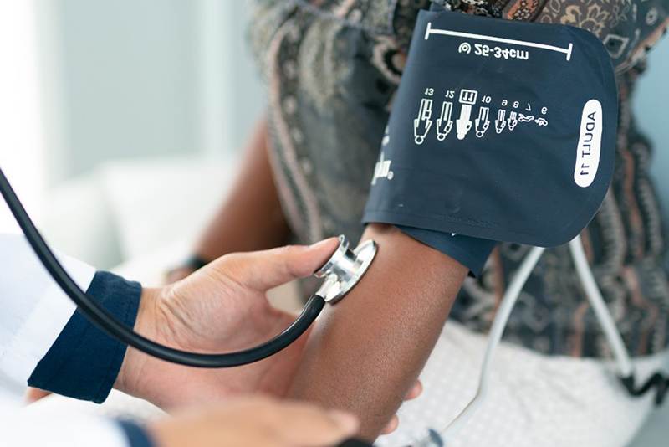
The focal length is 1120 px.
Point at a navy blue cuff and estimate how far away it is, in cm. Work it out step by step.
Position in the image: (89, 346)
Edges: (61, 393), (126, 282)
Size in the image = √((126 − 61)² + (393 − 282)²) = 129 px
Real size ≈ 8.2 cm
Depth = focal length × real size / size in the image = 1120 × 8.2 / 129 = 71.2 cm
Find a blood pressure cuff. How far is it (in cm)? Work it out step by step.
Position in the image: (498, 132)
Edges: (363, 218), (609, 62)
Size in the image = √((609 − 363)² + (218 − 62)²) = 291 px
Real size ≈ 16.8 cm
Depth = focal length × real size / size in the image = 1120 × 16.8 / 291 = 64.7 cm
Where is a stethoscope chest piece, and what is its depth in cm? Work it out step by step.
Position in the image: (344, 269)
Edges: (322, 296), (369, 240)
Size in the image = √((369 − 322)² + (296 − 240)²) = 73 px
Real size ≈ 4.5 cm
Depth = focal length × real size / size in the image = 1120 × 4.5 / 73 = 69.0 cm
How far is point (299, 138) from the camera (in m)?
0.889
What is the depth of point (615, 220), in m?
0.798
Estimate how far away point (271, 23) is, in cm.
88.0
